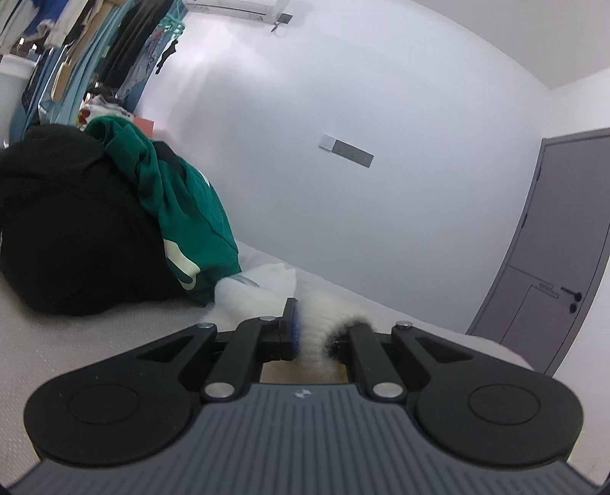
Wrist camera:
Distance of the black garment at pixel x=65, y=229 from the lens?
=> Roughly 1.0 feet
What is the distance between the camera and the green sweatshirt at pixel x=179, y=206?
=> Roughly 1.5 feet
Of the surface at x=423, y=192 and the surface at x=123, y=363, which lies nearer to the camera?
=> The surface at x=123, y=363
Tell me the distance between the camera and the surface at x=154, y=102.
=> Roughly 6.0 feet
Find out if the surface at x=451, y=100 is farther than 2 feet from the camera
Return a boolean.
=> True
